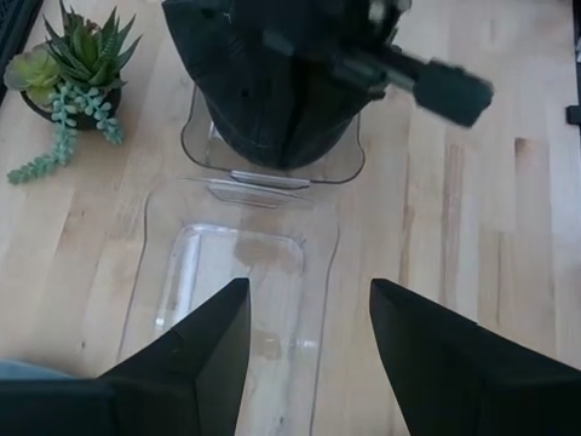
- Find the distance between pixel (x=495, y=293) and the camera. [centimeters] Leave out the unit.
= 45.4
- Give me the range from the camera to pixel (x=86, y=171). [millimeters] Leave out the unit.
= 427
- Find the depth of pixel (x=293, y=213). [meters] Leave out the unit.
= 0.448
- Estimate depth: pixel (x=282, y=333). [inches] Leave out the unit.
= 16.1
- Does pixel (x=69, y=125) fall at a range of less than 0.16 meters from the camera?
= No.
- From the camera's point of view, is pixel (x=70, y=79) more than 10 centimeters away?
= Yes.
